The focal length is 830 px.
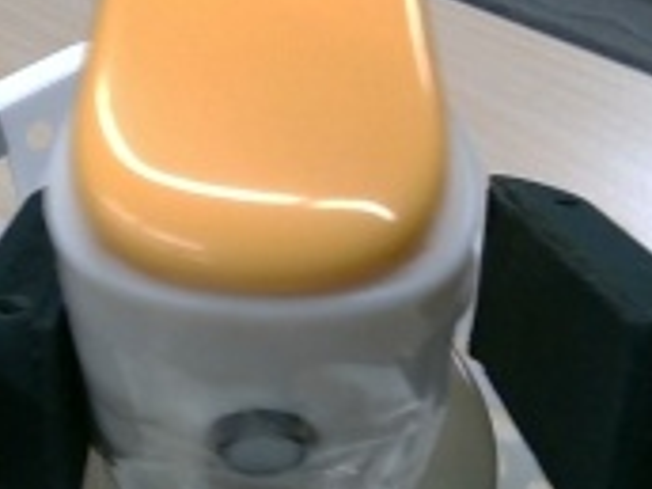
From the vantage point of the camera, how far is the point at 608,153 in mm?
321

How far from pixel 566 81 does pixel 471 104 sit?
0.045 metres

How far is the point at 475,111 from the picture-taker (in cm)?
33.6

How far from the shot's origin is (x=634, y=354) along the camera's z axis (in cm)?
7.6

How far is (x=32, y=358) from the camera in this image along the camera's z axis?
7.1 centimetres

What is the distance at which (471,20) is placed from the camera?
38.2cm

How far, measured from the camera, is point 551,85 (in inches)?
13.79

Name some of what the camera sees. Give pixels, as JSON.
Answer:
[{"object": "bottle", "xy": [255, 456]}]

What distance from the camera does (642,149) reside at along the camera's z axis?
0.325m

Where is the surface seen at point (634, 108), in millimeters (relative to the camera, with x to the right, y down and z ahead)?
(122, -55, 342)

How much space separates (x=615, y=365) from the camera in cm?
7.7

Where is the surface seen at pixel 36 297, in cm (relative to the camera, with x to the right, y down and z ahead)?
(-2.7, 0.5, 7.4)

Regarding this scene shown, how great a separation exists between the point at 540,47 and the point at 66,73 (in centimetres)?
23.1
